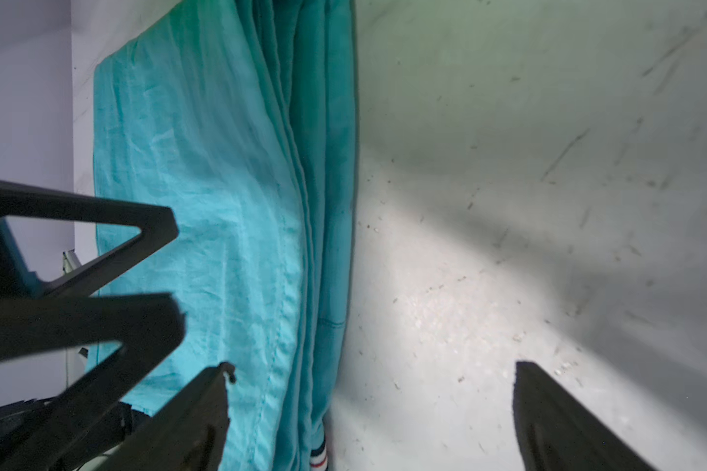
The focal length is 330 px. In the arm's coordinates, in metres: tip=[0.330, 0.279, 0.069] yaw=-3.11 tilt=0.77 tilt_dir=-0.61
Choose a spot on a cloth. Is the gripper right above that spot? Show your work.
Cloth: at (226, 94)
Going straight down, the gripper lands at: (447, 325)
Gap right in the picture: about -0.097 m
Gap up in the picture: about 0.095 m
Picture right, in the arm's axes = (cos(yaw), sin(yaw)) = (cos(-3.11), sin(-3.11)) = (-1.000, -0.032)
Picture up, in the arm's axes = (-sin(yaw), cos(yaw)) = (0.032, -1.000)
Move = gap right * picture right + gap up * picture up = -0.097 * (-1.000, -0.032) + 0.095 * (0.032, -1.000) = (0.100, -0.092) m
New position = tip + move = (0.330, 0.279) + (0.100, -0.092) = (0.430, 0.187) m
Length of the move = sqrt(0.100^2 + (-0.092)^2) = 0.136 m
Lined up (within 0.02 m)? 0.136 >= 0.02, so no
